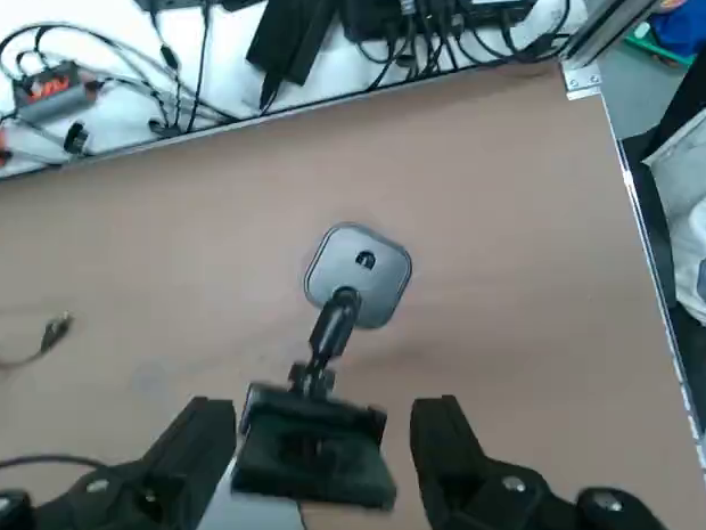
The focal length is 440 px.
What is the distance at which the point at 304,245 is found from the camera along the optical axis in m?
0.599

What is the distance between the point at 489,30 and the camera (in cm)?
62.7

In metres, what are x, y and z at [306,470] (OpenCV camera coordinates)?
(-0.020, 0.089, 0.189)

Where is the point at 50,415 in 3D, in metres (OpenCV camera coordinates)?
(-0.403, 0.201, 0.581)

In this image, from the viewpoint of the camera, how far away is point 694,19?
1.418 metres

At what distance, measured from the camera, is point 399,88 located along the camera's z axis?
616 millimetres

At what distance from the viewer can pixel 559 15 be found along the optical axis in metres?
0.632

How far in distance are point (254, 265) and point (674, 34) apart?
1.637 metres

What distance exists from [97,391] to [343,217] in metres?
0.404

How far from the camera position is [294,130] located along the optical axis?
61.0cm

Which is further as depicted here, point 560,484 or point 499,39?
point 499,39

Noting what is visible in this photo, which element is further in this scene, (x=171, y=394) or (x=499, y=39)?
(x=499, y=39)

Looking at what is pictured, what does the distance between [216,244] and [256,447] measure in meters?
0.435

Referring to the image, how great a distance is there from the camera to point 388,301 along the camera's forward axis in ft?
1.896

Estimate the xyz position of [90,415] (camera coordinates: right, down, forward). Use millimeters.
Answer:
(-350, 201, 581)

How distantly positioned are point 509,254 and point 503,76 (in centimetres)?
25.1

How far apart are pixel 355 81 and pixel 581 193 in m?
0.351

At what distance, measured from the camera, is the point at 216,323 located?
23.28 inches

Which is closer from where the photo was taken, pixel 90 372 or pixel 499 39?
pixel 90 372

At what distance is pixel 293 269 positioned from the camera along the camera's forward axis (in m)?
0.597

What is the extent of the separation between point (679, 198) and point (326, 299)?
578 millimetres
